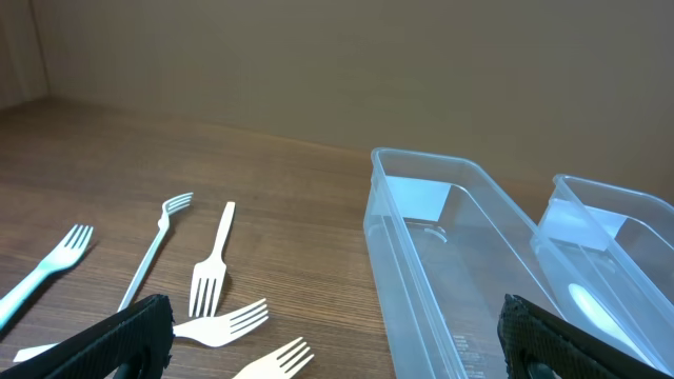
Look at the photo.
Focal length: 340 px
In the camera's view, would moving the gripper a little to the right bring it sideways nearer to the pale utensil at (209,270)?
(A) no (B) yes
(A)

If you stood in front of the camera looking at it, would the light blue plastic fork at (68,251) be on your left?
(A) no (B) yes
(A)

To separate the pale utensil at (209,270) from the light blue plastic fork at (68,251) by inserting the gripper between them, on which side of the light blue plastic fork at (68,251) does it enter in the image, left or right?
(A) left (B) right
(B)

